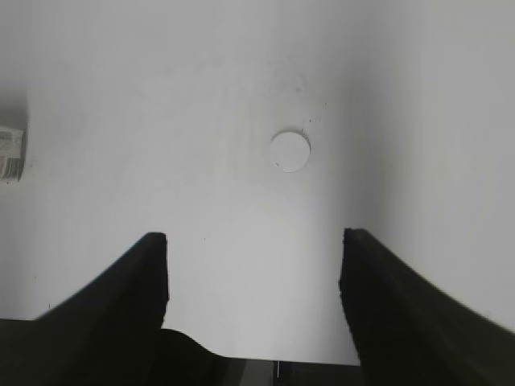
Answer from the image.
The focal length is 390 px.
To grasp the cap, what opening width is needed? ~0.04 m.
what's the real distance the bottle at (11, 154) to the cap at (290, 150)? ~0.27 m.
